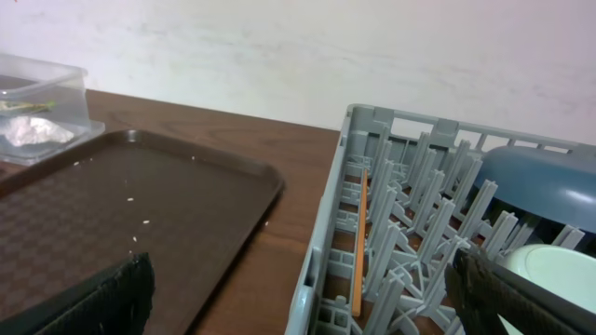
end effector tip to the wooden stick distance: 7 inches.
